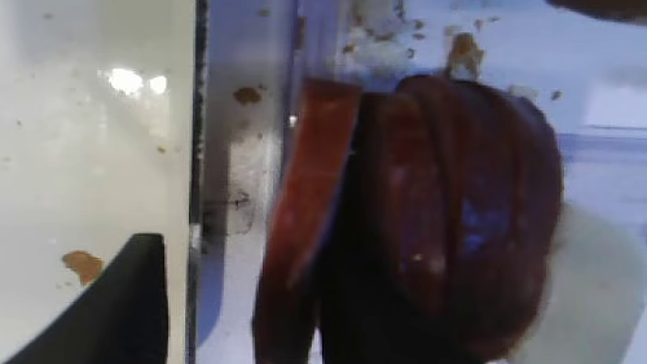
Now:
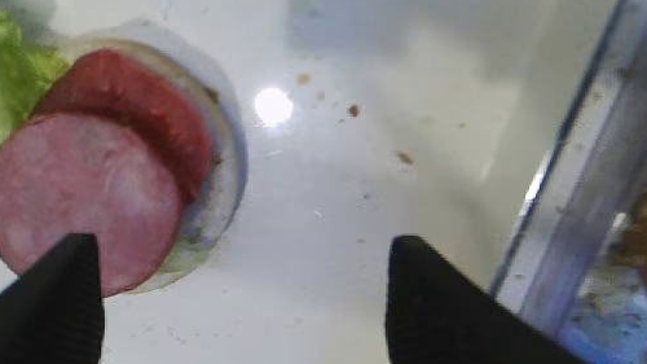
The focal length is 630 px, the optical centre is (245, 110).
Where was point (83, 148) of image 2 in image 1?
out of view
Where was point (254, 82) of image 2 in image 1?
out of view
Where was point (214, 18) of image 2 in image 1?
out of view
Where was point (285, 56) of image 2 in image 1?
out of view
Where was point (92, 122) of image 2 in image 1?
out of view
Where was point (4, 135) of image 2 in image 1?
out of view
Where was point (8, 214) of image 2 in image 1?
out of view
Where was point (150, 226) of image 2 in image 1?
out of view
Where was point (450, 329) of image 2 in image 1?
on the gripper
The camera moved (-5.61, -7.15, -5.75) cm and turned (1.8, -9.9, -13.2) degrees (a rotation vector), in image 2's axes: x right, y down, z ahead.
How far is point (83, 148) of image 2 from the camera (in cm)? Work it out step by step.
Same point in image 1: out of view, so can't triangulate
Estimated depth ≈ 19.2 cm
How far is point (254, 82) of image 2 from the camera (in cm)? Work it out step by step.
Same point in image 1: out of view, so can't triangulate
Estimated depth ≈ 21.3 cm
